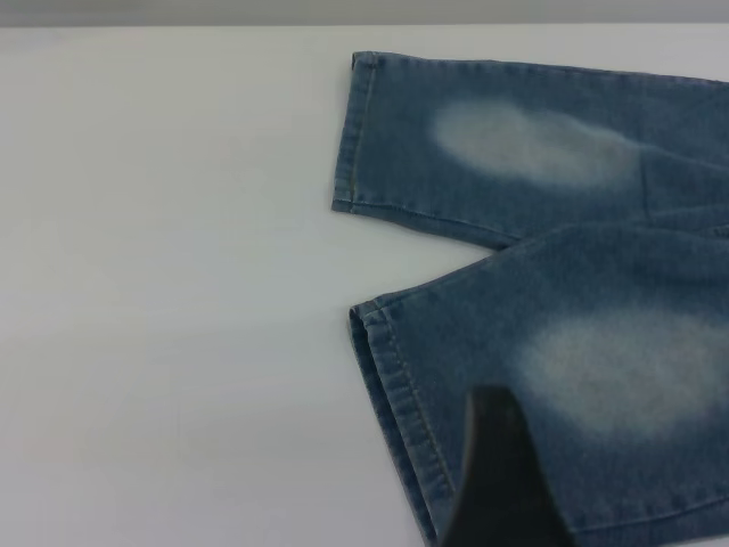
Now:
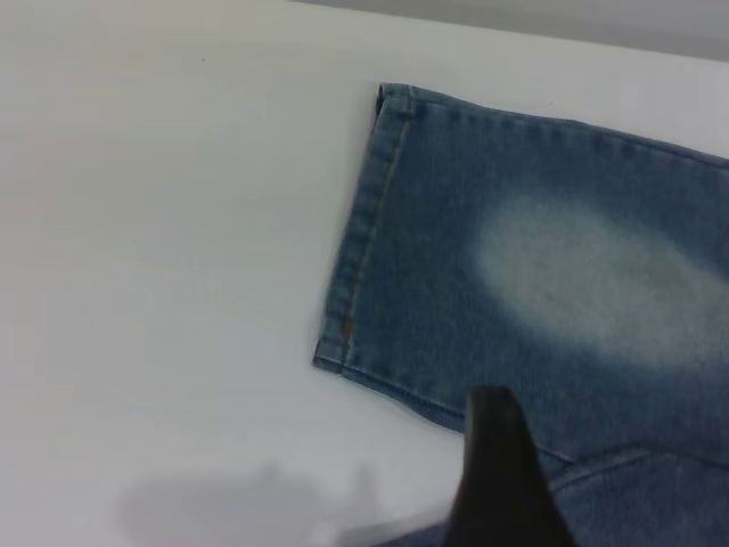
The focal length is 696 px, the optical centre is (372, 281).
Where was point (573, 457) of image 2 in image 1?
[522, 235]
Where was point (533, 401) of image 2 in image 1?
[489, 209]
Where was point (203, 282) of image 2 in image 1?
[247, 166]
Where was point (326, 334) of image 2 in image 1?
[337, 186]
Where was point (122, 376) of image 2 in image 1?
[201, 219]
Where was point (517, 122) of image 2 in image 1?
[449, 62]
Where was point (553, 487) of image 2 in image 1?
[510, 251]
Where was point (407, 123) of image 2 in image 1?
[373, 70]
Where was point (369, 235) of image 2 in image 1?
[359, 134]
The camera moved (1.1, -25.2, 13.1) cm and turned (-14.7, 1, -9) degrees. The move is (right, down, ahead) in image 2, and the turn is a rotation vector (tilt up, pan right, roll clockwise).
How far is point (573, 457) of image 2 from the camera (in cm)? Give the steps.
Same point in image 1: (522, 235)
Lens distortion: small
Without the rotation = (522, 235) rotated by (14.7, -1, 9) degrees = (536, 75)
Parallax in y = 75 - 457 = -382 px
Pixels from centre = 75 - 281 = -206 px
Depth = (focal length * move down - pixels from centre * move ahead) / parallax = (696 * (-25.2) - (-206) * 13.1) / (-382) = (-17539.2 - (-2698.6)) / (-382) = -14840.6 / (-382) = 38.8 cm
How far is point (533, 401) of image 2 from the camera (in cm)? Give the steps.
Same point in image 1: (489, 209)
Lens distortion: small
Without the rotation = (489, 209) rotated by (14.7, -1, 9) degrees = (508, 41)
Parallax in y = 41 - 401 = -360 px
Pixels from centre = 41 - 281 = -240 px
Depth = (focal length * move down - pixels from centre * move ahead) / parallax = (696 * (-25.2) - (-240) * 13.1) / (-360) = (-17539.2 - (-3144)) / (-360) = -14395.2 / (-360) = 40.0 cm
